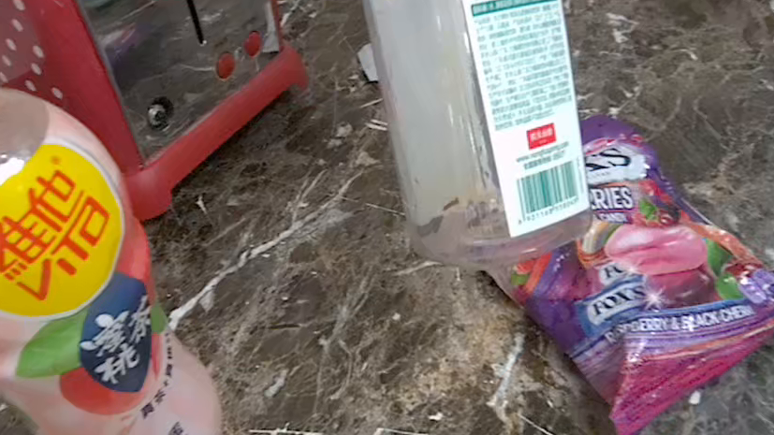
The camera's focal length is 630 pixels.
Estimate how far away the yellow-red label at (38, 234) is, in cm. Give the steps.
True size ≈ 3.9 cm
Edges: (2, 185), (88, 302)
Apparent size = sqrt((88 - 2)^2 + (302 - 185)^2) = 145 px
Distance = focal length * true size / apparent size = 630 * 3.9 / 145 = 16.9 cm
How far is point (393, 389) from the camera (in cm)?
30.2
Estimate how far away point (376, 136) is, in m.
0.440
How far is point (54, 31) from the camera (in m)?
0.315
